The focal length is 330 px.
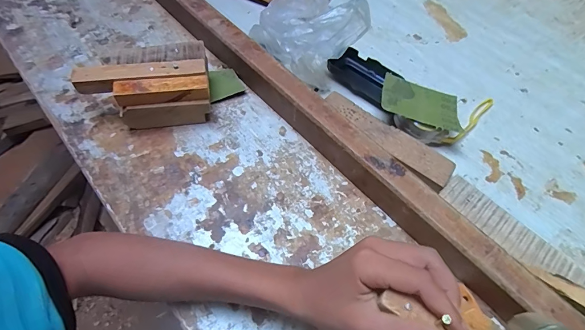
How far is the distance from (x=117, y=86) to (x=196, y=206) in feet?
0.539

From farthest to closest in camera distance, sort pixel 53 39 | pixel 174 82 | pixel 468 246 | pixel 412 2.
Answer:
pixel 412 2
pixel 53 39
pixel 174 82
pixel 468 246

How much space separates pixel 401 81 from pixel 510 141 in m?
0.173

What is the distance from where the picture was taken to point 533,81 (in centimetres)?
52.8

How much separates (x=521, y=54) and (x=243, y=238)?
0.547m

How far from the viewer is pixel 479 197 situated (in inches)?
14.91

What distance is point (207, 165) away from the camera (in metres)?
0.401

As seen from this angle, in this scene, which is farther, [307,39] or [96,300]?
[96,300]

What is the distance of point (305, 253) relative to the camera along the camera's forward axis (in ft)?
1.150

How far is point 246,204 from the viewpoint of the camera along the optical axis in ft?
1.233

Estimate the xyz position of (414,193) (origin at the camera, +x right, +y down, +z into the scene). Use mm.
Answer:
(125, 30, 345)

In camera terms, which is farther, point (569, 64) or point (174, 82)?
point (569, 64)

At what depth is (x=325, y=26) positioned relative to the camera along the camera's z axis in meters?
0.410

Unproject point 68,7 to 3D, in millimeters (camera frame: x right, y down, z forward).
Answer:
(-369, -259, 550)

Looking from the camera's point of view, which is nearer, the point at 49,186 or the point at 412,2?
the point at 412,2

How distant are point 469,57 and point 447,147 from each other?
0.198 m

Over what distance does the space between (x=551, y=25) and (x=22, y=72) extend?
868 mm

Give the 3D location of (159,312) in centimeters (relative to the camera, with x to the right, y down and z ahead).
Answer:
(-40.1, 44.5, 101.1)

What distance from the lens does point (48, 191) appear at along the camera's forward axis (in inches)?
41.09

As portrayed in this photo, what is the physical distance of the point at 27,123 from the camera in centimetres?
107.6

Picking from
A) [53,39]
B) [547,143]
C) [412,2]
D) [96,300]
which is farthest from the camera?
[96,300]

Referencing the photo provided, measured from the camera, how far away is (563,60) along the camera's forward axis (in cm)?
56.0

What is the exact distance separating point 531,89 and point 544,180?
17.0 centimetres
